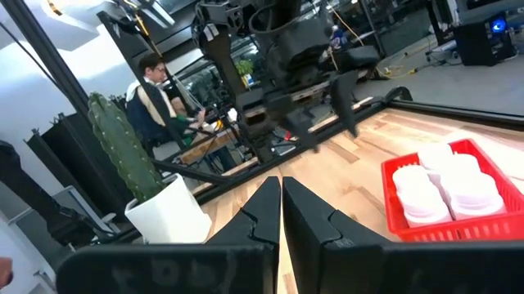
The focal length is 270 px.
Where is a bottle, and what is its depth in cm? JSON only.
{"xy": [477, 201], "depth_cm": 23.6}
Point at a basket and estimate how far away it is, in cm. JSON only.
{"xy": [501, 227], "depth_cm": 23.2}
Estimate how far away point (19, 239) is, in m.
2.309
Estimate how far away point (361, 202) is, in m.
0.424
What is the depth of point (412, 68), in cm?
400.2
